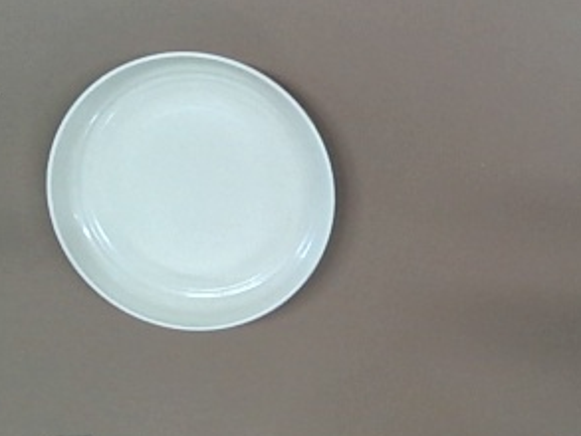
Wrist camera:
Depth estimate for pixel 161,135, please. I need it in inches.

I'd estimate 21.7 in.

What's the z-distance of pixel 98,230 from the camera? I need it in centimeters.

57.3 cm from the camera.

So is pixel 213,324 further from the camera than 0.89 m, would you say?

no

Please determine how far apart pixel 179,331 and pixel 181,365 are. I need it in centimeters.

That's roughly 2.8 cm.

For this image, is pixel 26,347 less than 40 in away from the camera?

yes

